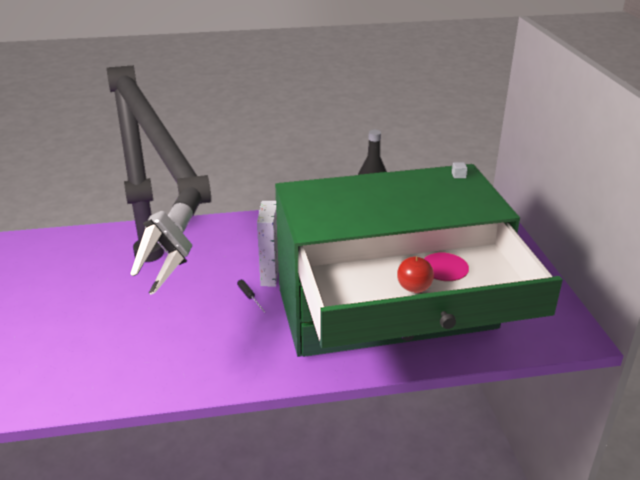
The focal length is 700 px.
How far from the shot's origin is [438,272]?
137.2 centimetres

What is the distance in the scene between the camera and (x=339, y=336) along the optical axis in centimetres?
118.8

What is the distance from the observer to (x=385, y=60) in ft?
16.791

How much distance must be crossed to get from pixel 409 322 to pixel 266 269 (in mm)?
523

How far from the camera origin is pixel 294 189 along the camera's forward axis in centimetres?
147.9

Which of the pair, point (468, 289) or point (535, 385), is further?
point (535, 385)

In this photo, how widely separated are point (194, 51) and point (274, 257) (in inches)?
159.61

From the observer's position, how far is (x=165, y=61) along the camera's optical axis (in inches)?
200.98

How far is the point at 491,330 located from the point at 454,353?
0.391 ft

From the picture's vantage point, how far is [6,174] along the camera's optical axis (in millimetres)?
3616

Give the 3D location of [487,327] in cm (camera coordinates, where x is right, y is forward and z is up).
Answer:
(36.4, 151.1, -19.0)

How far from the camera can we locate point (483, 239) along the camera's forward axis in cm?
145.2

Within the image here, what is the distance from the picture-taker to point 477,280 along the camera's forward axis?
1.356m

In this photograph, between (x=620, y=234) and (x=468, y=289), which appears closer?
(x=468, y=289)

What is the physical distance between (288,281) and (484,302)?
0.431 m

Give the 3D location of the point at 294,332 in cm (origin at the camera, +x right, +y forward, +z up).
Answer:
(-5.3, 145.7, -19.4)
